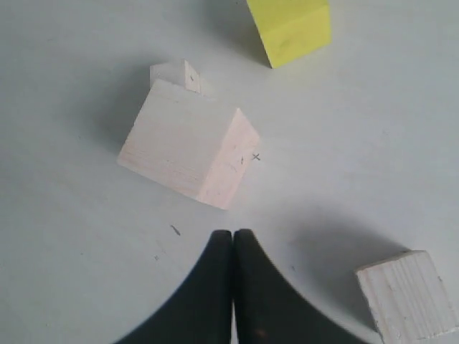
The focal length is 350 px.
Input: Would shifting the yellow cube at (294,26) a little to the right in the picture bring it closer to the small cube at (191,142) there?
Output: no
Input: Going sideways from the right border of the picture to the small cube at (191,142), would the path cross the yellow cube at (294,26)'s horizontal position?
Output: yes
